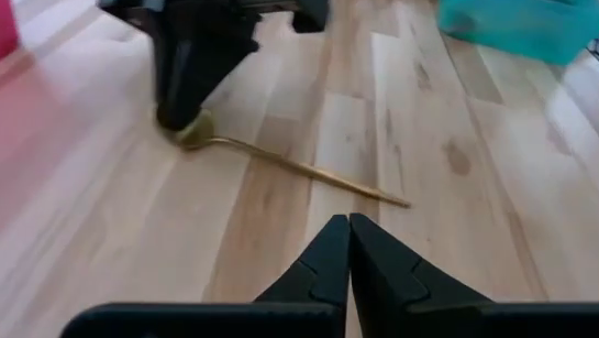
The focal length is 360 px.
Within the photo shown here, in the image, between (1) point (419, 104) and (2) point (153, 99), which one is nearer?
(2) point (153, 99)

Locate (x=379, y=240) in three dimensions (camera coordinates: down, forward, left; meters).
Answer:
(0.017, 0.084, -0.019)

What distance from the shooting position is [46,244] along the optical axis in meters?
0.180

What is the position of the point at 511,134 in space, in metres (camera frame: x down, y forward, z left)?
(-0.030, 0.303, -0.187)

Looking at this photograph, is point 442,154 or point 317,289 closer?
point 317,289

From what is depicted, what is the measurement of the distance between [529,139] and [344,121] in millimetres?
167

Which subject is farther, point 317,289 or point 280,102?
point 280,102

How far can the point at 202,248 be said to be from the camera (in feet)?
0.620

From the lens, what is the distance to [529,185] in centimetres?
25.8

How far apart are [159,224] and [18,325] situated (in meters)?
0.069

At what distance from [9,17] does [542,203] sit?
1.363ft

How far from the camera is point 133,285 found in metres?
0.171

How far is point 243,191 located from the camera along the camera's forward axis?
8.65 inches

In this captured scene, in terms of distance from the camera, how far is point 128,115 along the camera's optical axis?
25.3 centimetres

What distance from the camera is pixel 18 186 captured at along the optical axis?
0.659ft

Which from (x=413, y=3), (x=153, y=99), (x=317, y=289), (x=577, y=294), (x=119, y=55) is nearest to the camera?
(x=317, y=289)

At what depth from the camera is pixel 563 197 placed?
0.253 metres

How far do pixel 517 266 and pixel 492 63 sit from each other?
0.282m

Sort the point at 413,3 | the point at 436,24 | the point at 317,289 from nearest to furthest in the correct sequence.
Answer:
1. the point at 317,289
2. the point at 436,24
3. the point at 413,3

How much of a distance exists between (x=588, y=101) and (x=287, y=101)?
1.096 ft

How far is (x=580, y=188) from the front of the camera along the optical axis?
26.3cm

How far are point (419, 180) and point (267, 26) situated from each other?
9.39 inches

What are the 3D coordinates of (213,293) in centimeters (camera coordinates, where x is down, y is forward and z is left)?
(6.0, 17.3, 4.1)
